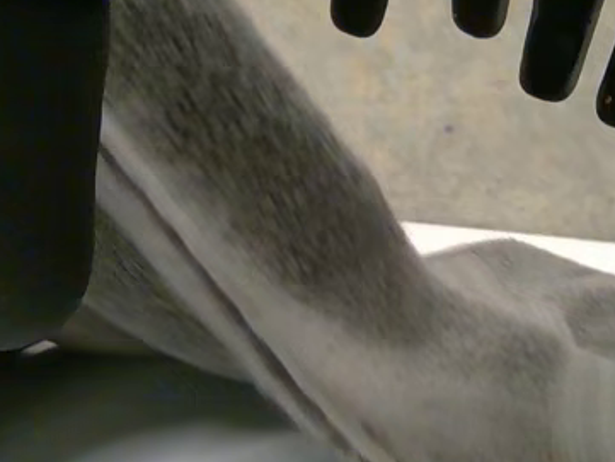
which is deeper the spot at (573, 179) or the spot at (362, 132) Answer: the spot at (362, 132)
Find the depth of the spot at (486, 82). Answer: 24.9 inches
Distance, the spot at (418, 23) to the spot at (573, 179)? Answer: 8.6 inches
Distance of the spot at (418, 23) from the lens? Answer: 26.2 inches
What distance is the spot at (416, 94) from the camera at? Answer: 26.9 inches
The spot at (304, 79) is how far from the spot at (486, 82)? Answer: 8.8 inches
